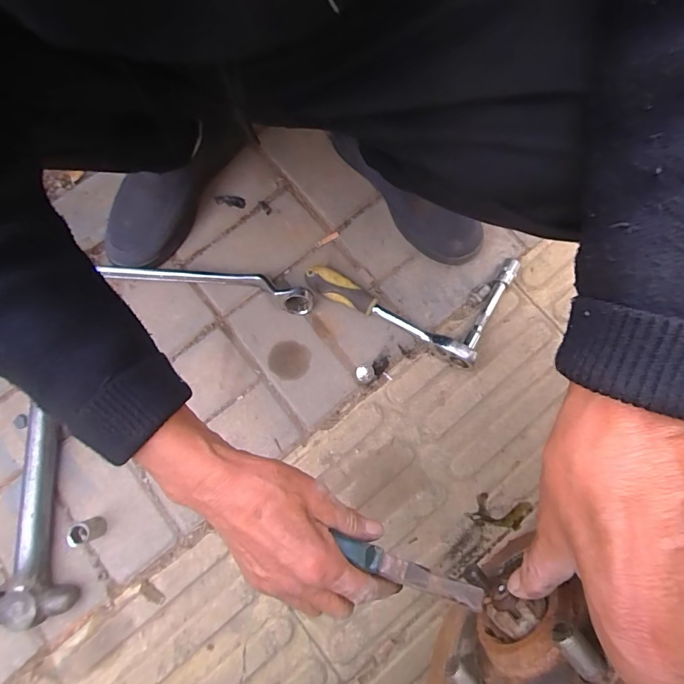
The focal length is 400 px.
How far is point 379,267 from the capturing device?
1.863ft

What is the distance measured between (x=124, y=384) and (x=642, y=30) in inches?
11.88

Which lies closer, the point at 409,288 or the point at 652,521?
the point at 652,521

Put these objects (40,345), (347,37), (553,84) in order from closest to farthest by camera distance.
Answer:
(553,84)
(40,345)
(347,37)

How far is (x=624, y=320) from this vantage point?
0.154 metres

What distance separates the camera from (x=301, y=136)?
1.957 ft

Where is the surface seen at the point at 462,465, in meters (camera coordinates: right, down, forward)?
(0.155, 0.158, 0.515)

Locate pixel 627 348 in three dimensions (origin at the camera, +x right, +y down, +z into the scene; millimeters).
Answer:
(110, 2, 154)

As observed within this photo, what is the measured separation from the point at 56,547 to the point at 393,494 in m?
0.426

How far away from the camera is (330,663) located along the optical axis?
48.1 cm

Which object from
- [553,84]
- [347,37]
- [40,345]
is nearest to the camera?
[553,84]

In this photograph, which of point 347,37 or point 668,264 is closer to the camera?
point 668,264

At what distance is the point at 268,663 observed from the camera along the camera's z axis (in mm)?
479

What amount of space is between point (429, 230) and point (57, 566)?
637mm

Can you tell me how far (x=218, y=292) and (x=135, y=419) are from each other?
34.3 cm

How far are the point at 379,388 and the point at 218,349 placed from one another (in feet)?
0.736

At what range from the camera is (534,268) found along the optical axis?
0.564 meters

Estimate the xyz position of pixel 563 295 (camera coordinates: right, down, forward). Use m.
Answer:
(0.312, -0.066, 0.562)

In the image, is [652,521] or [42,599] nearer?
[652,521]

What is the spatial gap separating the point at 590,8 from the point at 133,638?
0.705 meters

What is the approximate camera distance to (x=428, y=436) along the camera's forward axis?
0.525 metres

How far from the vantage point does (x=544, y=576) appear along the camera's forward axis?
0.674ft

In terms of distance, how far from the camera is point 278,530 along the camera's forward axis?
256 mm
